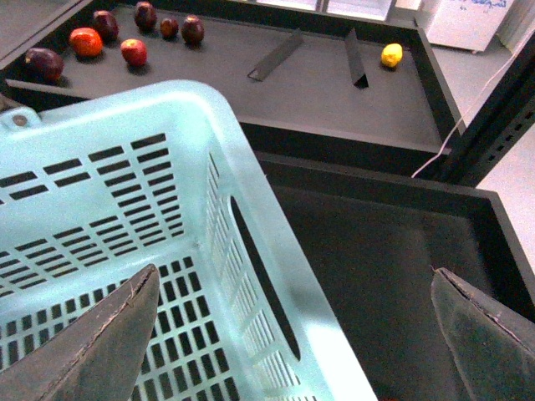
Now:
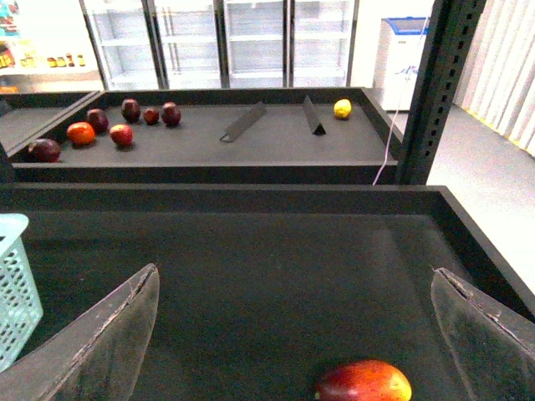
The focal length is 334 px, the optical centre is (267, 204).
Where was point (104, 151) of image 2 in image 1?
[113, 70]
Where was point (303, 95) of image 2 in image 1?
[349, 28]
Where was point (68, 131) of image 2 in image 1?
[72, 37]
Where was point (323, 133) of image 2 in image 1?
[366, 86]
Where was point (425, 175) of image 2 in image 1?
[480, 176]
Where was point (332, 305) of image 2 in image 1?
[355, 318]
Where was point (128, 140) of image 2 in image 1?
[142, 61]
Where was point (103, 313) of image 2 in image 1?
on the gripper
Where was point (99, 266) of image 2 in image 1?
hidden
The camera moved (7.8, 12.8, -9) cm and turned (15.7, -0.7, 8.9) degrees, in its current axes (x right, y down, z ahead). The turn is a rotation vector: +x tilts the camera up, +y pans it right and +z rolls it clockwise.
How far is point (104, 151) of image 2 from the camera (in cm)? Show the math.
Match in image 1: (113, 70)
Lens distortion: small
Without the rotation = (113, 70) rotated by (-15.7, 0.7, -8.9) degrees = (116, 191)
Parallax in y = 191 - 151 = 40 px
Pixels from centre = 191 - 204 = -13 px
Depth = (focal length × move down - pixels from centre × move ahead) / parallax = (334 × 12.8 - (-13) × (-9)) / 40 = (4275.2 - 117) / 40 = 4158.2 / 40 = 104.0 cm
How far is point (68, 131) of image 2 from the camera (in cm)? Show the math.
Match in image 1: (72, 37)
Lens distortion: small
Without the rotation = (72, 37) rotated by (-15.7, 0.7, -8.9) degrees = (78, 168)
Parallax in y = 168 - 131 = 37 px
Pixels from centre = 168 - 204 = -36 px
Depth = (focal length × move down - pixels from centre × move ahead) / parallax = (334 × 12.8 - (-36) × (-9)) / 37 = (4275.2 - 324) / 37 = 3951.2 / 37 = 106.8 cm
